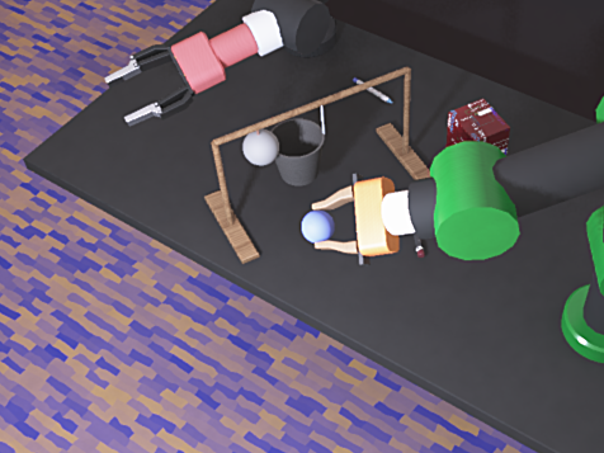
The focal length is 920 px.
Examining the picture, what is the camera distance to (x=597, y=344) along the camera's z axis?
1.309m

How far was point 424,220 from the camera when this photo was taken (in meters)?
1.086

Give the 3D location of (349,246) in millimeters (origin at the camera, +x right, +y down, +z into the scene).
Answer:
(60, 26, 1157)

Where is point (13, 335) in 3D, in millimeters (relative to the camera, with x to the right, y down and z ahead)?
(-722, 274, 2341)

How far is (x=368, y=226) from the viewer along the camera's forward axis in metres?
1.139

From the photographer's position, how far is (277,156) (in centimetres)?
147.1

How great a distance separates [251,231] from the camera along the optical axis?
1.537 metres

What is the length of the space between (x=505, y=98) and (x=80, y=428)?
4.021 ft

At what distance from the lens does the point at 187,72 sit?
148.3cm

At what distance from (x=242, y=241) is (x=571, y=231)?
1.766 ft

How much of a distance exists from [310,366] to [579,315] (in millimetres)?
982

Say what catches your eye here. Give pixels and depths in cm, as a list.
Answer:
- ball [260,147]: 141.5 cm
- cup [296,145]: 154.1 cm

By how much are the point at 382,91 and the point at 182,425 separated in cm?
92.7

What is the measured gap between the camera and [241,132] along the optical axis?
1398mm

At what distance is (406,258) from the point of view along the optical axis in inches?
58.20
